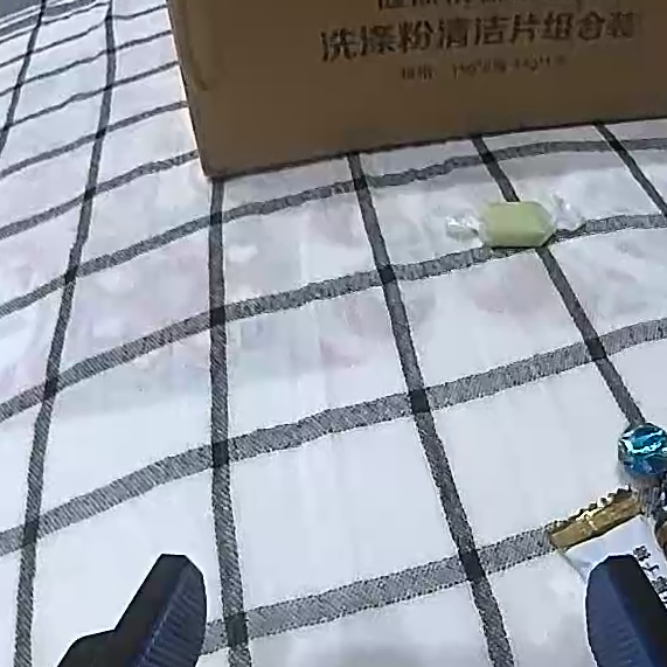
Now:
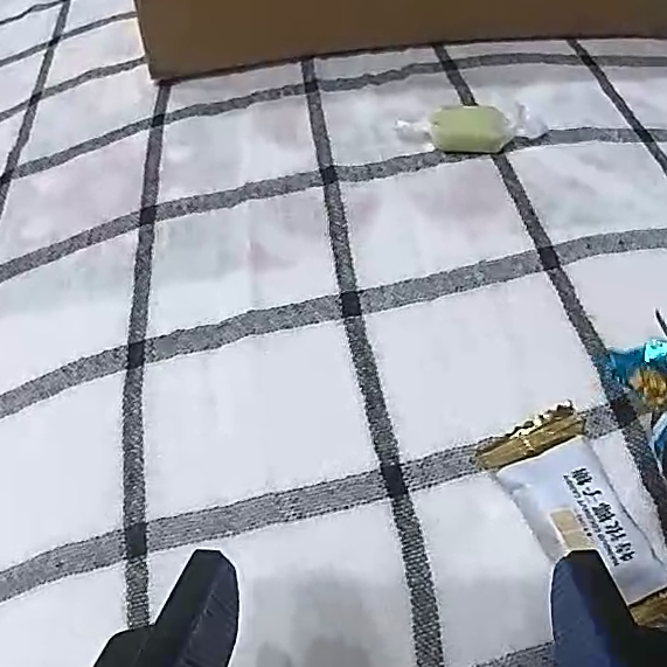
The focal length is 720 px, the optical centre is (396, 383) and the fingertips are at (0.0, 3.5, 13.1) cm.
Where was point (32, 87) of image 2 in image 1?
[84, 181]
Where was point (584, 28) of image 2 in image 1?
[611, 113]
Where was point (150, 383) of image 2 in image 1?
[237, 481]
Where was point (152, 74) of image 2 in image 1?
[204, 170]
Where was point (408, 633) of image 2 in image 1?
out of view
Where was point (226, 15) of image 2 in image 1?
[276, 114]
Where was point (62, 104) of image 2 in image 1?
[118, 200]
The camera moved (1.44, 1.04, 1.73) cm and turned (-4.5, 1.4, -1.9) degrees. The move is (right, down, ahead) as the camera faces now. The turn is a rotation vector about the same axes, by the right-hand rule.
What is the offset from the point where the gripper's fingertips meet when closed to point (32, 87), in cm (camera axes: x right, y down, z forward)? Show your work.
In image 1: (84, 181)
Lens distortion: too large to triangulate
Depth by eye ≈ 26.3 cm
Right of the camera ≈ -15.7 cm
Down from the camera ≈ -12.8 cm
From the fingertips = (right, down, depth) − fingertips = (-15.7, -12.8, 26.3) − (0.0, 3.5, 13.1) = (-15.7, -16.3, 13.2) cm
Between the fingers? no
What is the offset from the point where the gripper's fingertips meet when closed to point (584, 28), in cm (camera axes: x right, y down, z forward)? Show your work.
In image 1: (611, 113)
Lens distortion: too large to triangulate
Depth by eye ≈ 28.1 cm
Right of the camera ≈ 8.3 cm
Down from the camera ≈ -15.6 cm
From the fingertips = (right, down, depth) − fingertips = (8.3, -15.6, 28.1) − (0.0, 3.5, 13.1) = (8.3, -19.1, 15.0) cm
Between the fingers? no
